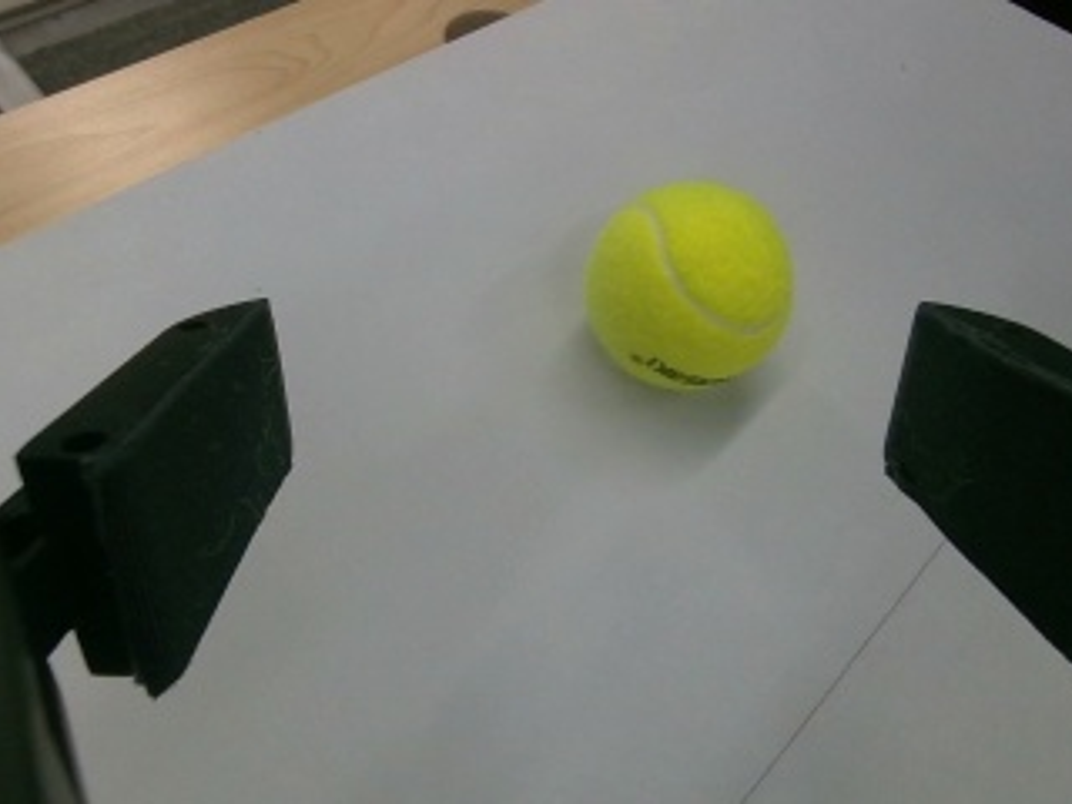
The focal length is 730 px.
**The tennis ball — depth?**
207 millimetres

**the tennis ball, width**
61 millimetres

